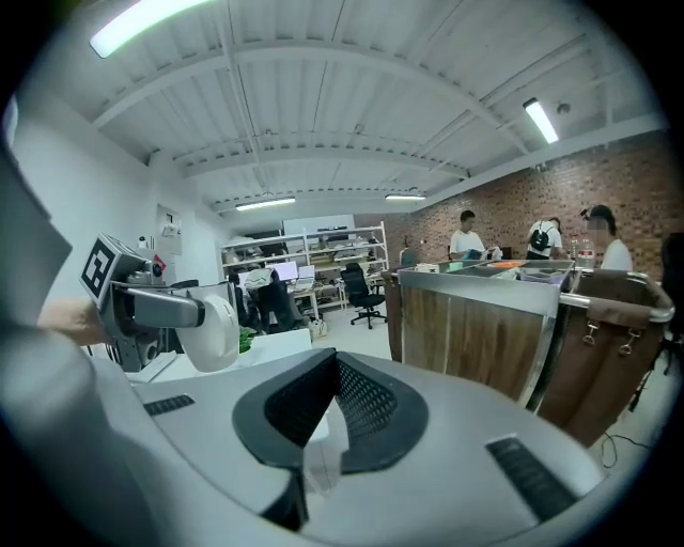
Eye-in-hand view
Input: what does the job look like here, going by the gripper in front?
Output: gripping a small white object
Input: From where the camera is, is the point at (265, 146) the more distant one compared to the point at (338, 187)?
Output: no
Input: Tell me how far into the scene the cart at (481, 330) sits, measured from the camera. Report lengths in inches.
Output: 15.9 in
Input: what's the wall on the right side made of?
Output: brick, reddish brown
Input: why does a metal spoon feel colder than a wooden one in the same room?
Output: Metal conducts heat away from your hand faster than wood does.
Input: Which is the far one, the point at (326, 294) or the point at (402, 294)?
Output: the point at (326, 294)
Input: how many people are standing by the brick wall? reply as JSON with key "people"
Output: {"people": 3}
